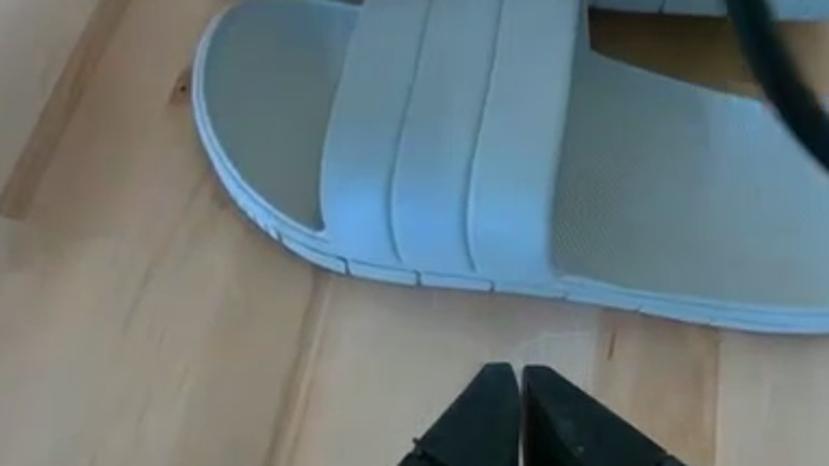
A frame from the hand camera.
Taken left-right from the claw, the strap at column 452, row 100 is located 1.2 cm to the left.
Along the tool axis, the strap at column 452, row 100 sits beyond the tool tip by 12.1 cm.
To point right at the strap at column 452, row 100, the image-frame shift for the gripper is up.
